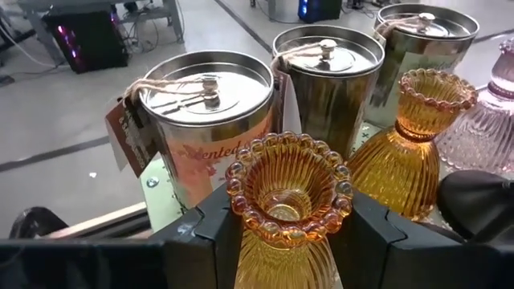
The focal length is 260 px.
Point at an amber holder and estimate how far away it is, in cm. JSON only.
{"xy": [327, 191], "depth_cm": 9.0}
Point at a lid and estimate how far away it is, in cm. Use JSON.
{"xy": [220, 87], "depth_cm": 15.4}
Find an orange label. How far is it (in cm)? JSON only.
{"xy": [202, 159], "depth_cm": 13.9}
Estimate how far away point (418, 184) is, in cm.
17.1
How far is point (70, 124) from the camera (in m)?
1.927
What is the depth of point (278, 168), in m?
0.096
